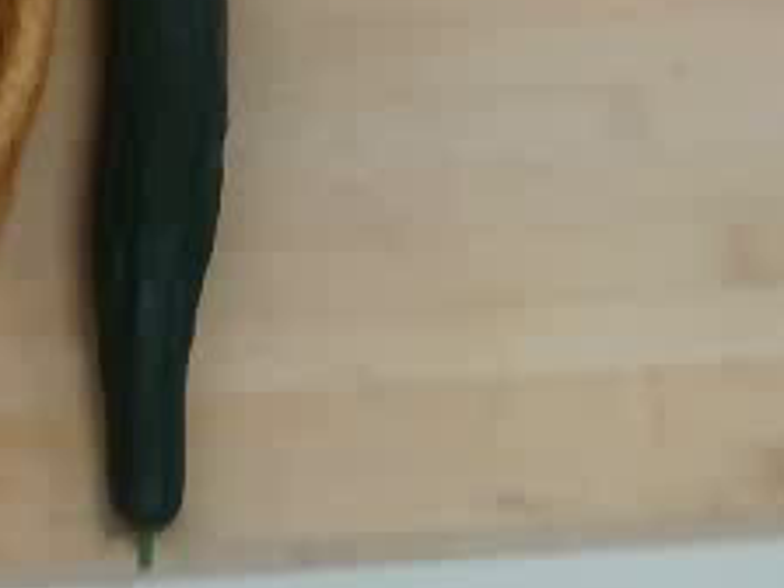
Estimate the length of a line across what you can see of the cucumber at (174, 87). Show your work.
True size ≈ 3.3 cm
Opposite edges: (106, 87), (225, 87)
Apparent size = 225 − 106 = 119 px
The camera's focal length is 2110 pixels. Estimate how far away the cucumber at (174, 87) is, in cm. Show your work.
Depth = focal length × true size / apparent size = 2110 × 3.3 / 119 = 58.5 cm
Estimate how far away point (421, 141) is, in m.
0.61
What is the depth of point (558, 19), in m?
0.64
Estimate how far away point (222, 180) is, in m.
0.61
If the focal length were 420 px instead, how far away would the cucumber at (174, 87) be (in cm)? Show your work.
Depth = focal length × true size / apparent size = 420 × 3.3 / 119 = 11.6 cm
